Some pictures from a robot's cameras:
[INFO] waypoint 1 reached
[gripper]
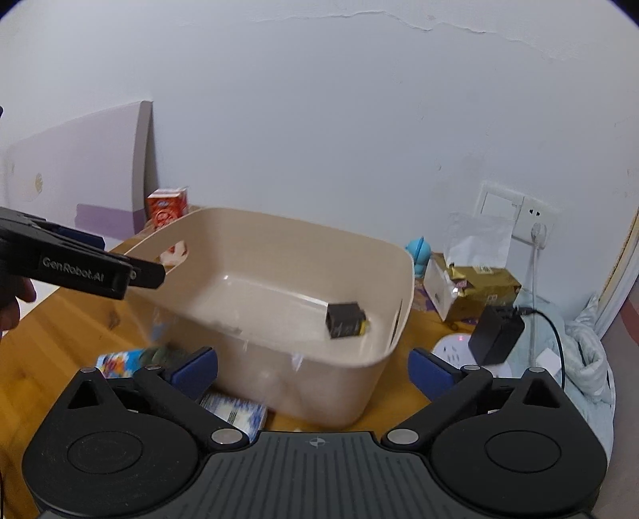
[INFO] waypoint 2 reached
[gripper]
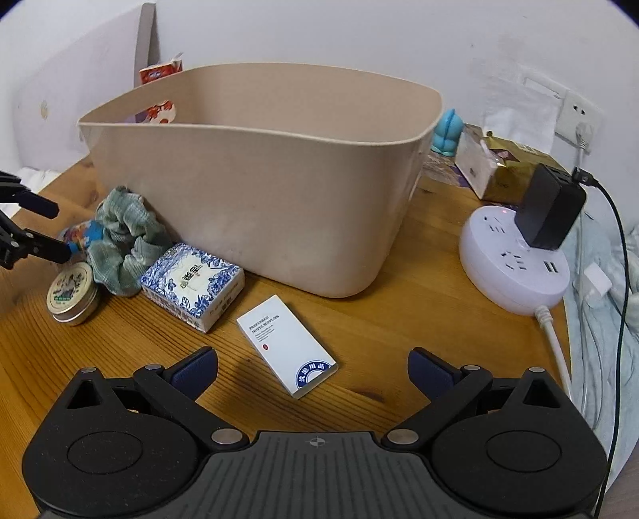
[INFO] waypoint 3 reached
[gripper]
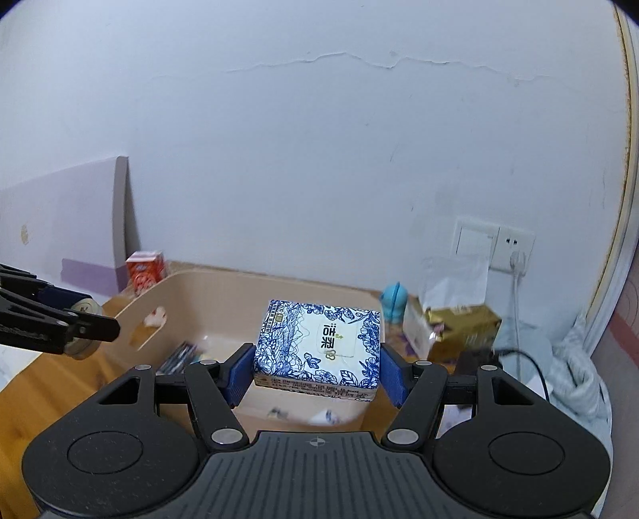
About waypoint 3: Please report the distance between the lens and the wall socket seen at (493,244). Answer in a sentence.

It's about 479 millimetres away.

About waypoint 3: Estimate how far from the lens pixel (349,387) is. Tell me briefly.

Around 114 millimetres.

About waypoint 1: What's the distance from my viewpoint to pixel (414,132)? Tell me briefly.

Estimated at 455 millimetres.

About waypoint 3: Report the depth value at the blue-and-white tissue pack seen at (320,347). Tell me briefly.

Looks like 124 millimetres.

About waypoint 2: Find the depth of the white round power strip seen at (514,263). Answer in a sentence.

The white round power strip seen at (514,263) sits about 192 millimetres away.

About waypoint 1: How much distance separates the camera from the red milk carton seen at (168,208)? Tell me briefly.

Approximately 406 millimetres.

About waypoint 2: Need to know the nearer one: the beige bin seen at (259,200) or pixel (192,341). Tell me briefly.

The beige bin seen at (259,200), it seems.

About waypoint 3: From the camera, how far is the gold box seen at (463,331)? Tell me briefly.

Roughly 376 millimetres from the viewpoint.

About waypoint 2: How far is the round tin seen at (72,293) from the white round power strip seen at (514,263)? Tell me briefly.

~336 millimetres

